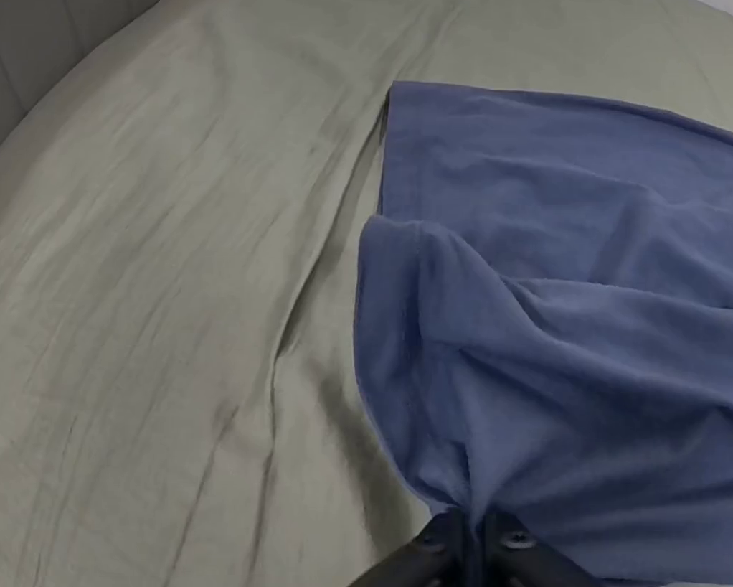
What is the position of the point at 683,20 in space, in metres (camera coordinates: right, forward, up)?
(0.447, 0.415, 0.461)

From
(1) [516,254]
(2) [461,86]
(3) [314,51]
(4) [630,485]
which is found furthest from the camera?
(3) [314,51]

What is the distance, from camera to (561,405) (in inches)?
5.12

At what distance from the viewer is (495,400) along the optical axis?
0.13 meters

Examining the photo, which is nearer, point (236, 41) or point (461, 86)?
point (461, 86)

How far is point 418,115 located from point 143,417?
0.727 feet

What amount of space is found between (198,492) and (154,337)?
0.08 m

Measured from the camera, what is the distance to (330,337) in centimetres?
17.0

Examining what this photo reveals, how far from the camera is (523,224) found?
188 millimetres

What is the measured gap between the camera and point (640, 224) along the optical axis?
0.581 ft

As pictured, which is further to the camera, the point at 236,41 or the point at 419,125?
the point at 236,41

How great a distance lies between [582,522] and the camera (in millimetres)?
117

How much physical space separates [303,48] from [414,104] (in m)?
0.16

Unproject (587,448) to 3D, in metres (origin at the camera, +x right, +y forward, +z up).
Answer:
(0.079, 0.125, -0.056)

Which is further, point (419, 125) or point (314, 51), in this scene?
point (314, 51)

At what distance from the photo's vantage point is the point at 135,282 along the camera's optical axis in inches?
8.04

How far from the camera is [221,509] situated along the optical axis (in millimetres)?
138

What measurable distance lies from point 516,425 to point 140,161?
0.30 m

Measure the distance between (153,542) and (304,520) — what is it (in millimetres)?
69

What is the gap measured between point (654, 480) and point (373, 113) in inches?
10.06

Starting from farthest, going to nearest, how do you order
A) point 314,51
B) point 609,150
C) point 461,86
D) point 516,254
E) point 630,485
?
point 314,51, point 461,86, point 609,150, point 516,254, point 630,485

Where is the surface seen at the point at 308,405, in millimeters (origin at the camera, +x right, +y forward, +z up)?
(-24, 155, -43)

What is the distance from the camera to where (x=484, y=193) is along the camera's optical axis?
7.98 inches
